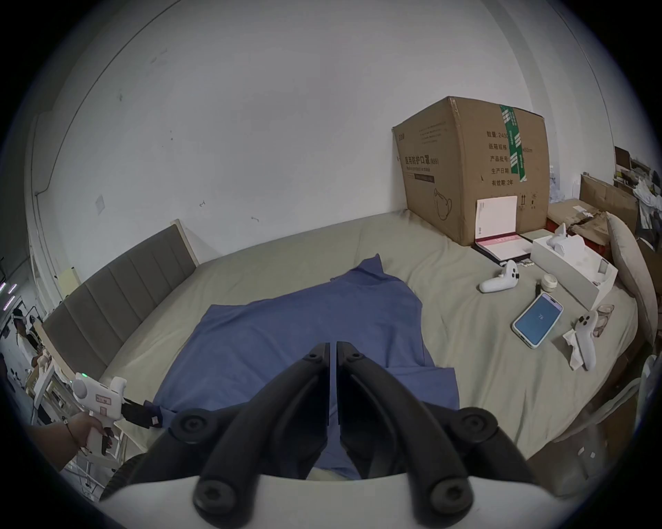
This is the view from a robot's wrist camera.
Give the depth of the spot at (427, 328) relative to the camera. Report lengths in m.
Approximately 0.345 metres.
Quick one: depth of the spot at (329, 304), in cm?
Depth: 48.0 centimetres.
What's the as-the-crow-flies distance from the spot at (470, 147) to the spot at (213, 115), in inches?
Somewhere around 52.2 inches.
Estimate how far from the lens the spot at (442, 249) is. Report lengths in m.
Close to 0.583 metres.
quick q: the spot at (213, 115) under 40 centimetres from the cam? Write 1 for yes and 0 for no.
0
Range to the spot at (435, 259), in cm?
Roughly 54.3 centimetres from the viewpoint.
